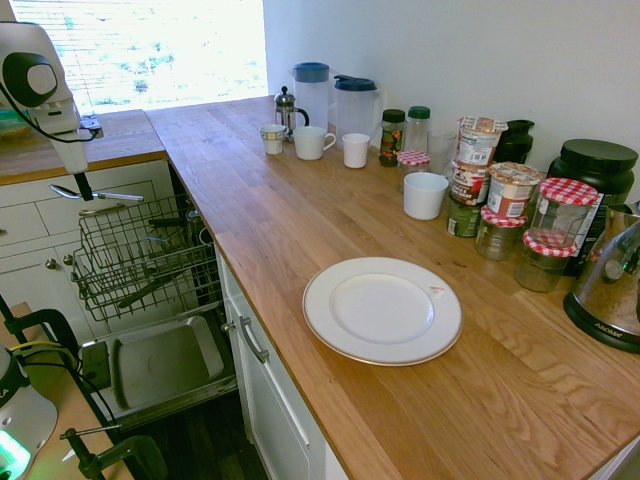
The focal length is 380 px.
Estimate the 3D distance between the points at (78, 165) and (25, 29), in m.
0.237
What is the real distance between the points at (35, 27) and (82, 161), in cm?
23.6
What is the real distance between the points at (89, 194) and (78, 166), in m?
0.137
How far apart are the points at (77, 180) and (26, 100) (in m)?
0.226
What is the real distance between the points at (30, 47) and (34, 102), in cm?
9.8
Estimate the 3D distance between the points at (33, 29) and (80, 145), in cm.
20.2
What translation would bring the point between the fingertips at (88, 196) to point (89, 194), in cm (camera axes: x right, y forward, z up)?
0.8, -0.9, 0.4
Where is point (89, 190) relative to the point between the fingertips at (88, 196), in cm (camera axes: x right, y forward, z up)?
1.1, -1.5, 1.2
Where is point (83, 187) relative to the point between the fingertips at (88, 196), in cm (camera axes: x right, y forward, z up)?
0.5, -2.6, 1.7
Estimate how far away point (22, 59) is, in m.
0.624
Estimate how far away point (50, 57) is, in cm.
70.0
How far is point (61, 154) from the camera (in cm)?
72.6
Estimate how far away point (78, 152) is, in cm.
74.0
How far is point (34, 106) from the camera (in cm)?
65.9
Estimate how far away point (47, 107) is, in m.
0.724
